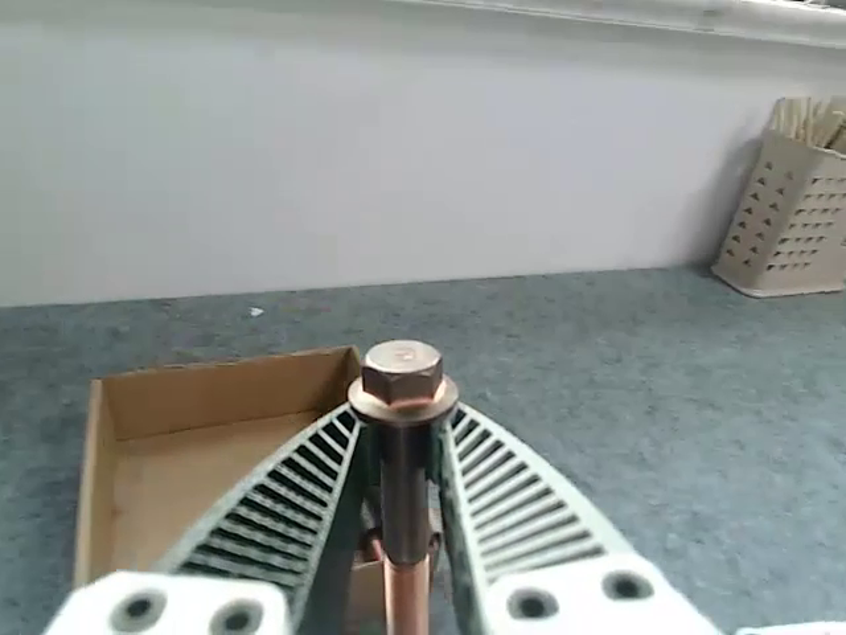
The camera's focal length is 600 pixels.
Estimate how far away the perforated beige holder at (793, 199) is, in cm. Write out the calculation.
Physical span ≈ 16.0 cm
Edge pixels: (771, 295), (819, 147)
Span in pixels = √((819 − 771)² + (295 − 147)²) = 156 px
Depth = focal length × physical span / span in pixels = 600 × 16.0 / 156 = 61.5 cm
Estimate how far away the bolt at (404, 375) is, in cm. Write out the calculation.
Physical span ≈ 1.5 cm
Edge pixels: (362, 375), (443, 375)
Span in pixels = 443 − 362 = 81 px
Depth = focal length × physical span / span in pixels = 600 × 1.5 / 81 = 11.1 cm
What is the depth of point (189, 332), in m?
0.463
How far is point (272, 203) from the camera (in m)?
0.483
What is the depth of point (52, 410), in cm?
38.0
